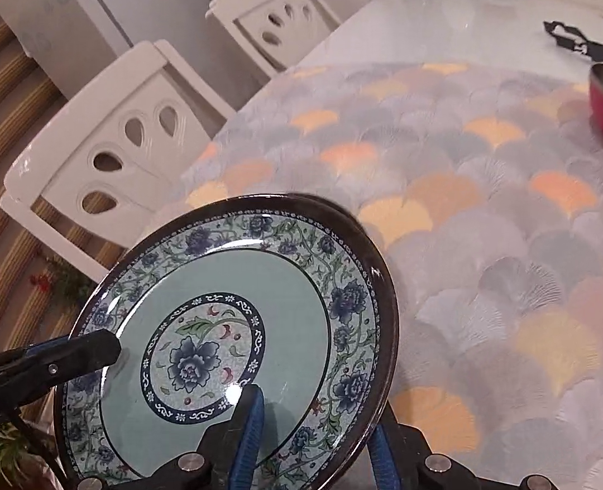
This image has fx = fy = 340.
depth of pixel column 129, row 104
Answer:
About 17.7 inches
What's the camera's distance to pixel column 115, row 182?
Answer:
About 17.5 inches
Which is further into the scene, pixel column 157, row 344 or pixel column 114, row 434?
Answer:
Pixel column 157, row 344
